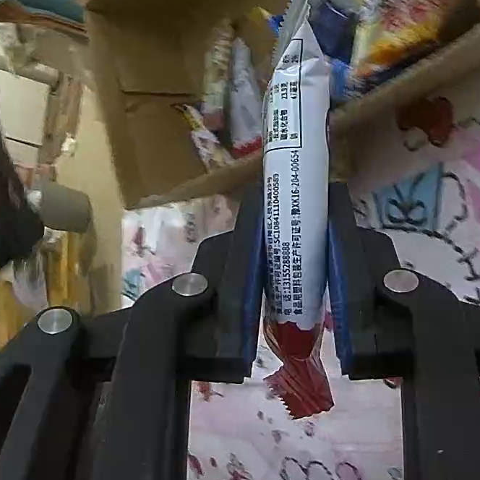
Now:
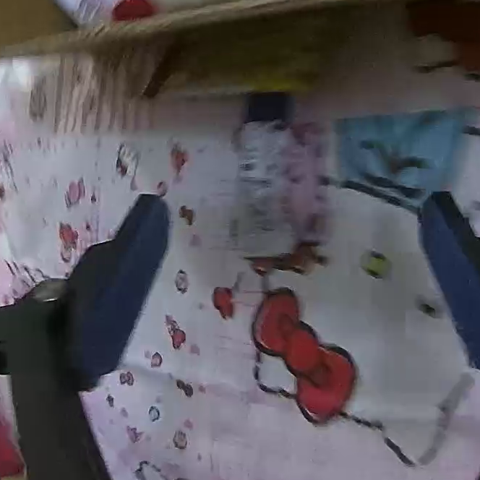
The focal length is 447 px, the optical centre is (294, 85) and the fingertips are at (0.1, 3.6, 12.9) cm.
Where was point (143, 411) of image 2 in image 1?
[283, 414]
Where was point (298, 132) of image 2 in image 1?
[354, 205]
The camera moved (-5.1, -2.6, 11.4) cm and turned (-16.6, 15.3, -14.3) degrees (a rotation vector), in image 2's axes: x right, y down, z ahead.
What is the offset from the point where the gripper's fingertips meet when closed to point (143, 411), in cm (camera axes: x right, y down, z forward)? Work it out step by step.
Match in image 1: (283, 414)
Lens distortion: large, but it mostly cancels out here
Without the rotation = (283, 414) rotated by (16.6, -15.3, 14.3) degrees = (111, 234)
Shift in y = 234 − 411 = -177 px
Pixels from centre = 234 − 85 = 149 px
Depth = (focal length × move down − pixels from centre × move ahead) ÷ shift = (447 × (-2.6) − 149 × 11.4) ÷ (-177) = (-1162.2 − 1698.6) ÷ (-177) = -2860.8 ÷ (-177) = 16.2 cm
Right of the camera ≈ -7.2 cm
Down from the camera ≈ 15.6 cm
Offset = (right, down, depth) − fingertips = (-7.2, 15.6, 16.2) − (0.1, 3.6, 12.9) = (-7.3, 12.0, 3.3) cm
Would closing now pinch that exact spot? no
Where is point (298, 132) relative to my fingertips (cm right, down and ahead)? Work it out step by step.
Match in image 1: (354, 205)
Lens distortion: small
Without the rotation = (354, 205) rotated by (16.6, -15.3, 14.3) degrees = (220, 70)
Shift in x = 220 − 298 = -78 px
Pixels from centre = 220 − 294 = -74 px
Depth = (focal length × move right − pixels from centre × move ahead) ÷ shift = (447 × (-5.1) − (-74) × 11.4) ÷ (-78) = (-2279.7 − (-843.6)) ÷ (-78) = -1436.1 ÷ (-78) = 18.4 cm
Right of the camera = (x − centre x) × depth ÷ focal length = (298 − 294) × 18.4 ÷ 447 = 0.2 cm
Down from the camera = (y − centre y) × depth ÷ focal length = (132 − 85) × 18.4 ÷ 447 = 1.9 cm
Offset = (right, down, depth) − fingertips = (0.2, 1.9, 18.4) − (0.1, 3.6, 12.9) = (0.1, -1.7, 5.5) cm
Would closing now pinch that exact spot? no
